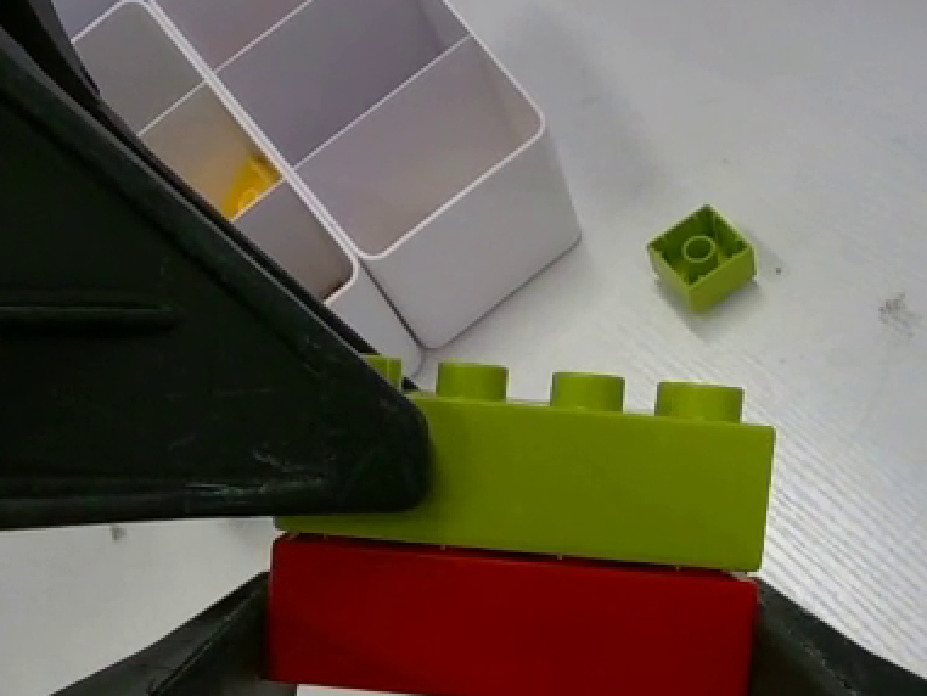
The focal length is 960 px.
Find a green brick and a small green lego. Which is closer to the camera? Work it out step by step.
Green brick: pixel (580, 478), depth ≈ 12.4 cm
Small green lego: pixel (699, 256), depth ≈ 40.1 cm
Compare the depths: 12.4 < 40.1
Closer to the camera: green brick
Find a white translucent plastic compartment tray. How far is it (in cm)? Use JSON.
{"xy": [344, 62], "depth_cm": 41.6}
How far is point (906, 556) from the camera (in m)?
0.335
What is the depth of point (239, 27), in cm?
42.6
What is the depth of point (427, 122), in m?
0.399
